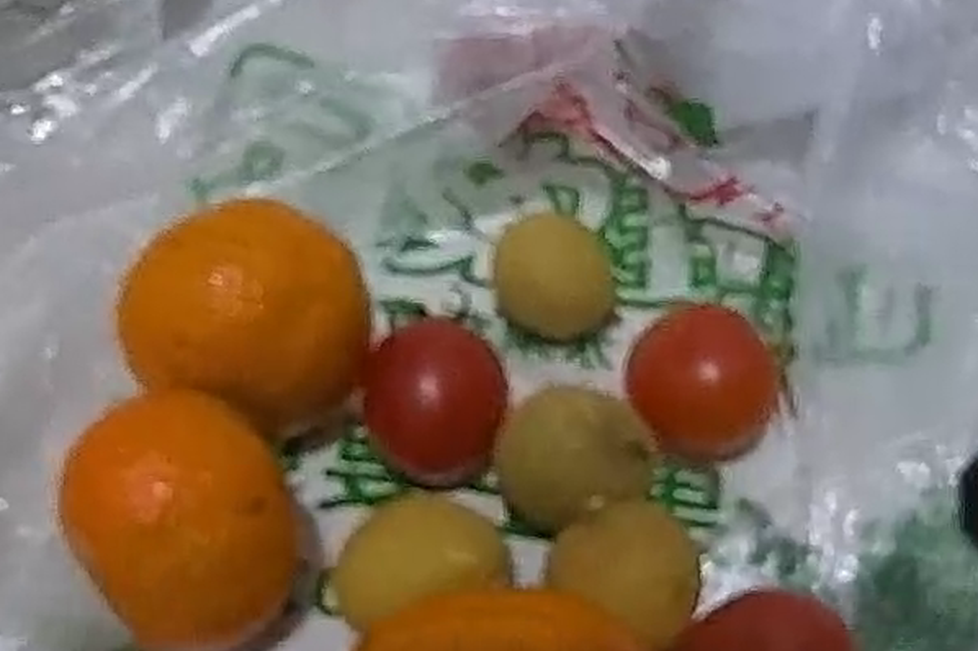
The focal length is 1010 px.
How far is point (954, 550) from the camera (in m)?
0.170
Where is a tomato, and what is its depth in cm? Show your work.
Position in the image: (434, 396)
Opposite edges: (403, 474), (459, 324)
Size in the image = √((459 - 403)² + (474 - 324)²) = 160 px
Actual size ≈ 2.7 cm
Distance from the camera = focal length · actual size / size in the image = 1010 · 2.7 / 160 = 17.0 cm
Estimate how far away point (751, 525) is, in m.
0.176
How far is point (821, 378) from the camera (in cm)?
19.8
